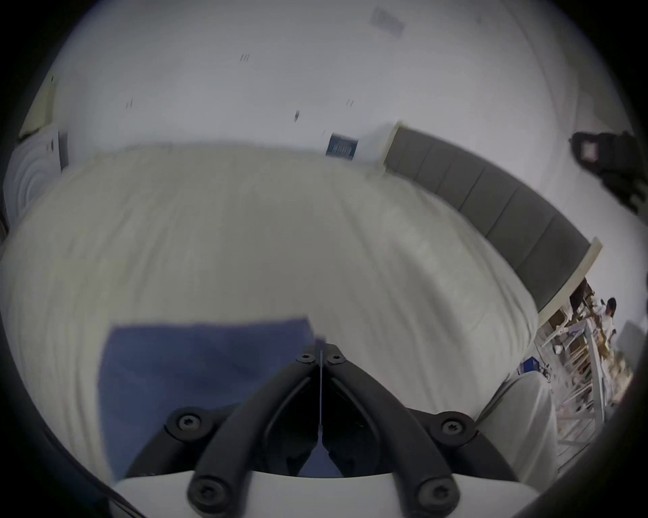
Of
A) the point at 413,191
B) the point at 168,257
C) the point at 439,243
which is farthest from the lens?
the point at 413,191

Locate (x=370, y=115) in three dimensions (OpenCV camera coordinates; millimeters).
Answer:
(275, -860, 910)

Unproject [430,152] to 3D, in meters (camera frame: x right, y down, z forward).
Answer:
(0.504, -0.512, 0.728)

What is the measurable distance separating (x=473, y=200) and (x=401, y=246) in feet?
1.550

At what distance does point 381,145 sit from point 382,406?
1.335 m

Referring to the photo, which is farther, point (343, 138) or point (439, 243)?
point (343, 138)

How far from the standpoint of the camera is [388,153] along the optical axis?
1007 mm

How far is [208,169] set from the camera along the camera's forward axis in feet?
1.400

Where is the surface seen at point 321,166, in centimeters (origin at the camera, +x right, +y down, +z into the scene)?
(-1.3, -35.7, 67.4)

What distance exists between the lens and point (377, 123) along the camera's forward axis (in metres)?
0.957

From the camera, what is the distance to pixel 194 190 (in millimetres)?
329

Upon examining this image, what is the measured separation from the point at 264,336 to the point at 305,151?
3.099ft

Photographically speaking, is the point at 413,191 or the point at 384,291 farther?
the point at 413,191

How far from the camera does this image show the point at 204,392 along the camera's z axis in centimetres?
11.7

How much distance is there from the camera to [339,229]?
36.3cm

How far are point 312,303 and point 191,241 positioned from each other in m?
0.193

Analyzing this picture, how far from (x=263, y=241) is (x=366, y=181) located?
20.69 inches

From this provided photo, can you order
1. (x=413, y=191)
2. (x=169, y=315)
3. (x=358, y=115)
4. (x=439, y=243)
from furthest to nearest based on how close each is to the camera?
1. (x=358, y=115)
2. (x=413, y=191)
3. (x=439, y=243)
4. (x=169, y=315)

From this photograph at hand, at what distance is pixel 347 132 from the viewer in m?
0.961

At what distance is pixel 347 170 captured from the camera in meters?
0.717

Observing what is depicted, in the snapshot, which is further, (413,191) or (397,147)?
(397,147)

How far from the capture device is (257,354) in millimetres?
163

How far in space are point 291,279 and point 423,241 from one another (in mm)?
348
